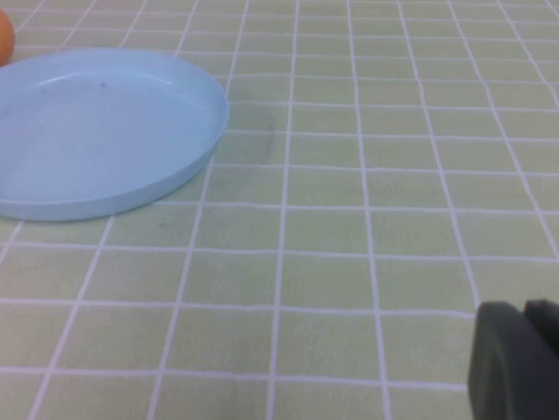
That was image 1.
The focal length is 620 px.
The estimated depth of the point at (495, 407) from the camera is 10.4 cm.
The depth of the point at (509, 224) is 36.5 cm.
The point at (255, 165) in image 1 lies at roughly 41.0 cm from the camera.
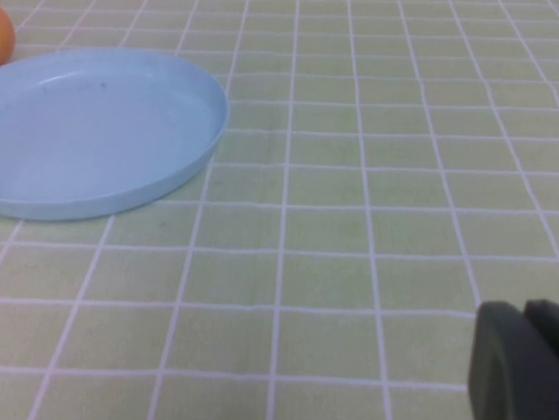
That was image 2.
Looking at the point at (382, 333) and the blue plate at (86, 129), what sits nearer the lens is the point at (382, 333).
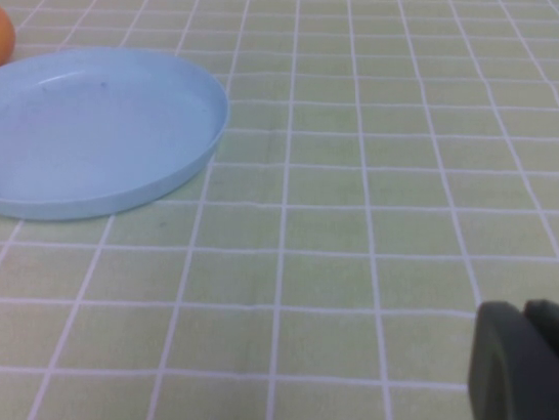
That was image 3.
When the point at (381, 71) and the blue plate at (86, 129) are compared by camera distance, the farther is the point at (381, 71).
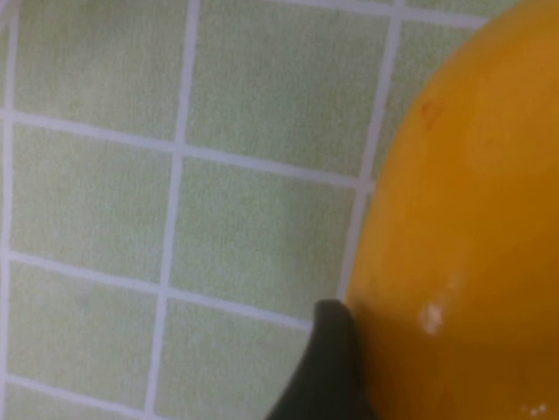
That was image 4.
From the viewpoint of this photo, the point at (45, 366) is 20.8 cm away.
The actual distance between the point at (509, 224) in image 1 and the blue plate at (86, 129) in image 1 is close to 28.4 cm.
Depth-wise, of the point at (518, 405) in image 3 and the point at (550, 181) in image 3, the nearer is the point at (518, 405) in image 3.
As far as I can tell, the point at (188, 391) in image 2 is 27.1 cm from the camera.
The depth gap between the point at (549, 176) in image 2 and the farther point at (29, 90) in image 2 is 6.2 cm.
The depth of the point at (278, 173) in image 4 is 17.9 cm.
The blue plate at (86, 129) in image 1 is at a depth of 43.4 cm.
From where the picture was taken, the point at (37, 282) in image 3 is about 32.4 cm away.
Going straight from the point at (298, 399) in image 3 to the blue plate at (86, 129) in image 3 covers 25.6 cm.
